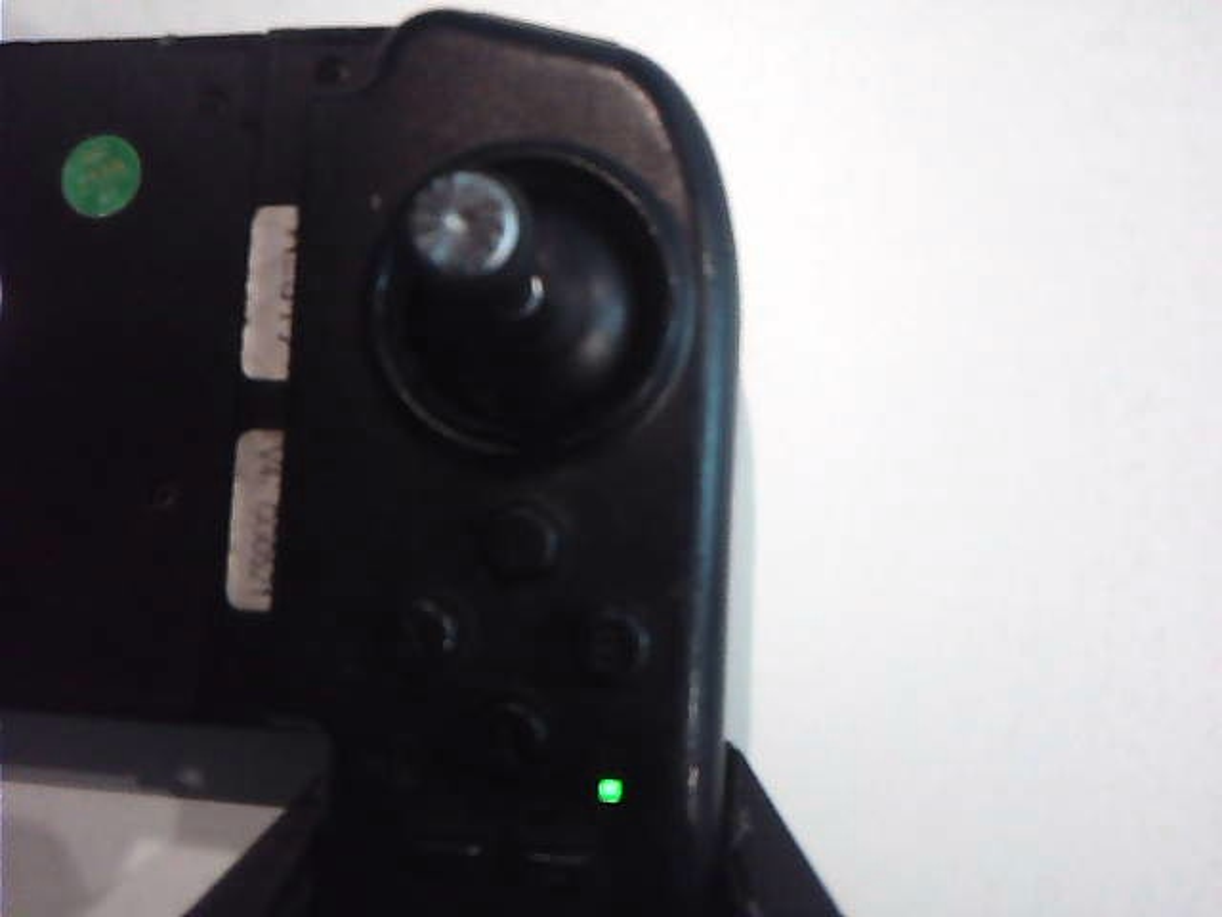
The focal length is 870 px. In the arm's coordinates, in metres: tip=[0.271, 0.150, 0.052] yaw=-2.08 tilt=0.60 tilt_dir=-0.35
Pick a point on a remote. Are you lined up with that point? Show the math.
Remote: at (371, 304)
Where the gripper would land if lowered vertically: (540, 793)
Gap right in the image ≈ -0.015 m
Gap up in the image ≈ 0.051 m
Image right, in the arm's axes = (cos(yaw), sin(yaw)) = (cos(-2.08), sin(-2.08)) = (-0.487, -0.873)
Image up, in the arm's axes = (-sin(yaw), cos(yaw)) = (0.873, -0.487)
Move = gap right × image right + gap up × image up = -0.015 × (-0.487, -0.873) + 0.051 × (0.873, -0.487) = (0.052, -0.012) m
Target = tip + move = (0.271, 0.150) + (0.052, -0.012) = (0.323, 0.138) m
Distance to move = √(0.052² + (-0.012)²) = 0.053 m
Lined up (within 0.02 m)? 0.053 ≥ 0.02, so no
